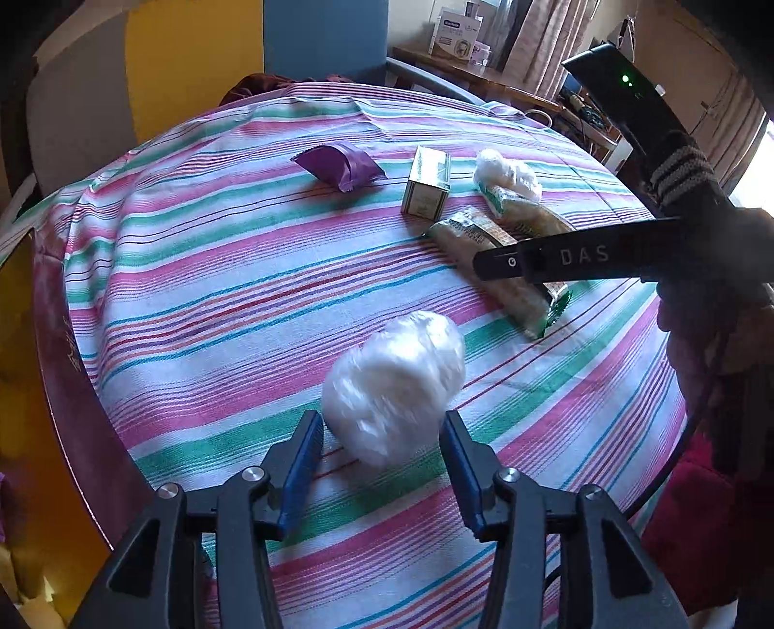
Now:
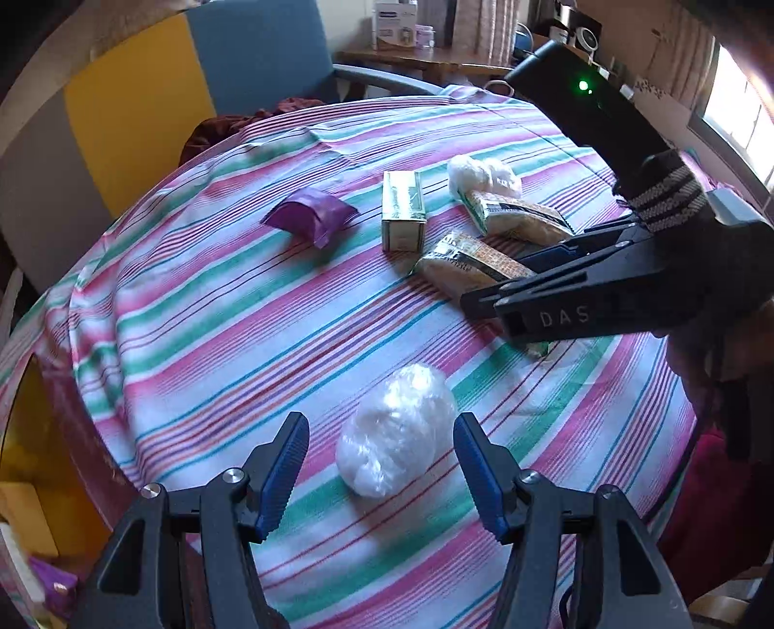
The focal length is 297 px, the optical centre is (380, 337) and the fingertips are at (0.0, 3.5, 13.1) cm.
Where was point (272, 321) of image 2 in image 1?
[279, 244]
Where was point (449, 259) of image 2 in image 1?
[463, 228]
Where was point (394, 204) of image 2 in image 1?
[422, 173]
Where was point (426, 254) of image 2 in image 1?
[442, 221]
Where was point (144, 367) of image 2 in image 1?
[137, 262]
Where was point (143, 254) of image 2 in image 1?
[167, 168]
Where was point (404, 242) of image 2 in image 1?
[424, 208]
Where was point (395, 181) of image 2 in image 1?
[427, 155]
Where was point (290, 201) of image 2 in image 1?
[326, 145]
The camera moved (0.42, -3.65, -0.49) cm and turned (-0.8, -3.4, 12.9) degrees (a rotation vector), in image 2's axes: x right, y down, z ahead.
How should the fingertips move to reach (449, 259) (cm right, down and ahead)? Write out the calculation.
Same point in image 1: (463, 228)
Lens distortion: too large to triangulate
Depth by eye ~ 18.5 cm
Right of the camera ~ 4.5 cm
Down from the camera ~ -5.1 cm
Offset = (right, down, depth) - fingertips = (4.5, -5.1, 18.5) - (0.0, 3.5, 13.1) = (4.5, -8.6, 5.4) cm
Between the fingers? no
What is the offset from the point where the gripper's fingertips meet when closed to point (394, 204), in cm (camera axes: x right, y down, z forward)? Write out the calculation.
Same point in image 1: (422, 173)
Lens distortion: too large to triangulate
Depth by eye ~ 19.6 cm
Right of the camera ~ 1.0 cm
Down from the camera ~ -9.4 cm
Offset = (right, down, depth) - fingertips = (1.0, -9.4, 19.6) - (0.0, 3.5, 13.1) = (1.0, -12.9, 6.5) cm
Between the fingers? no
